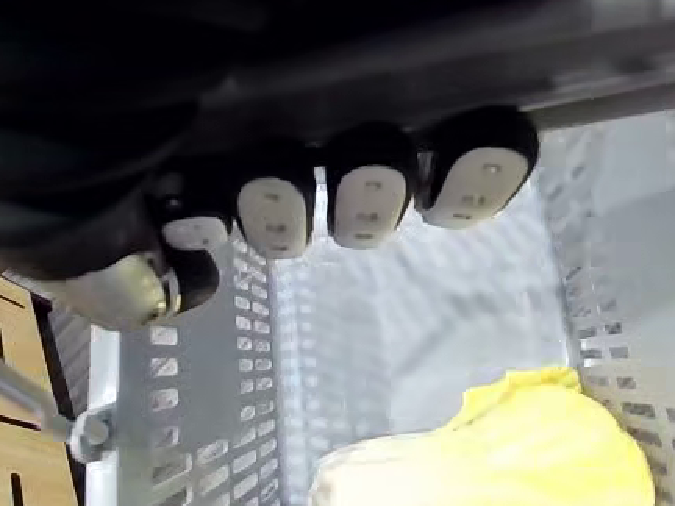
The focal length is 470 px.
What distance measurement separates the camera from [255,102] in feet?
0.249

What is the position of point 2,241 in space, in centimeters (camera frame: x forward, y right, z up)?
(5.8, -4.4, 0.2)

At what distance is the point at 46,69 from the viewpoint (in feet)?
0.143

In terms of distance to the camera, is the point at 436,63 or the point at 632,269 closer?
the point at 436,63

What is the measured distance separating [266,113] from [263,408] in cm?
26.4

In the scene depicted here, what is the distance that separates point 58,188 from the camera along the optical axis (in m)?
0.054

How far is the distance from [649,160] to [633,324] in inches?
3.15

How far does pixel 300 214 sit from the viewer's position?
0.087m

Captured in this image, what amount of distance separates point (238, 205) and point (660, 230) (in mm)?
188

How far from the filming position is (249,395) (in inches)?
11.28

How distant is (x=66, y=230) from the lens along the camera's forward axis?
0.060m

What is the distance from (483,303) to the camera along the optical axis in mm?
340

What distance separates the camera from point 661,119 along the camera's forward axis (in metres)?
0.193

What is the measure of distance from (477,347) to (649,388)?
10.9cm

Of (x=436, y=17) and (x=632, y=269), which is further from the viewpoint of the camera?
(x=632, y=269)

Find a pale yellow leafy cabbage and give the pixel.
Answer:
[494,494]

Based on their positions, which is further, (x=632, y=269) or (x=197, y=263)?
(x=632, y=269)

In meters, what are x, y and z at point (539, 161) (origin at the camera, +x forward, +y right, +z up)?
(0.329, 0.130, 0.060)
